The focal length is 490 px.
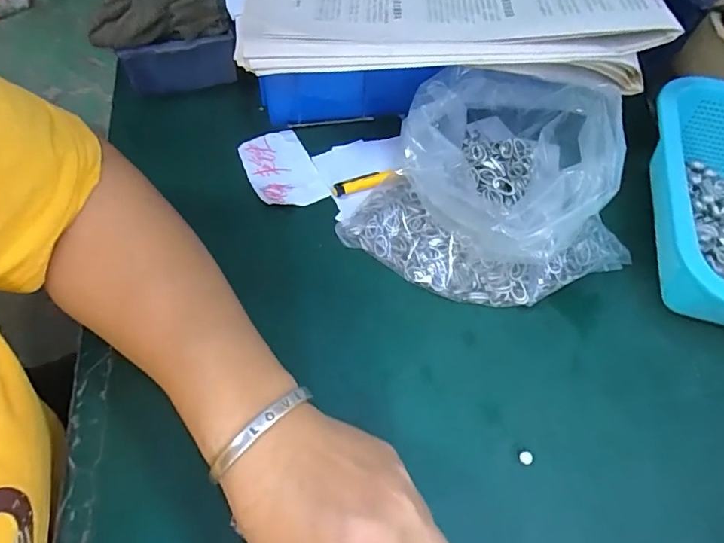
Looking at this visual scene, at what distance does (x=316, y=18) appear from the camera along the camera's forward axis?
321 mm

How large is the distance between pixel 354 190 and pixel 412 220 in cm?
5.8

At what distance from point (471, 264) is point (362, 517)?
17.8cm

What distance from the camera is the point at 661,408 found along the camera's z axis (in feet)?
1.056

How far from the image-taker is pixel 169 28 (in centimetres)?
37.0

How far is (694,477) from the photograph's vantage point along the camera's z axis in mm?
308

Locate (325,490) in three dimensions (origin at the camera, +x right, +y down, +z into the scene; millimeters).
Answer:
(-16, 89, 215)

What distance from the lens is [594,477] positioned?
30.1 cm

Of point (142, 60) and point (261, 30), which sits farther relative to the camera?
point (142, 60)

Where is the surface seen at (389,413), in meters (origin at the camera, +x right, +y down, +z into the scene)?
(0.016, 0.086, 0.316)

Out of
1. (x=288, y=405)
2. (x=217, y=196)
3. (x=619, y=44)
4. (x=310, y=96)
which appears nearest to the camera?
(x=288, y=405)

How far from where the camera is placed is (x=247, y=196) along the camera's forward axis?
36.4 cm

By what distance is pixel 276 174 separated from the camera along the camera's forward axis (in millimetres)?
381

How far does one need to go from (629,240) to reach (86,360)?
387mm

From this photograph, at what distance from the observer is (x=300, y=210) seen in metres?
0.370

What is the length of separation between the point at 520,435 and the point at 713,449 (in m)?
0.116

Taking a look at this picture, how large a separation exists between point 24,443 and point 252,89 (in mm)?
315

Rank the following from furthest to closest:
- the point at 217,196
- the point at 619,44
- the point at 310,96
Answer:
the point at 310,96 > the point at 217,196 > the point at 619,44

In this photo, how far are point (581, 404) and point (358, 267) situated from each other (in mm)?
164

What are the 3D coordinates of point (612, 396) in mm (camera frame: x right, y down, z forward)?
(154, 75, 322)

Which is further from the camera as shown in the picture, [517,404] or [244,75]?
[244,75]

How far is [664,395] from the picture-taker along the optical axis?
32.6 centimetres

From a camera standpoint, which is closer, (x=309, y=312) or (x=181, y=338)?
(x=181, y=338)
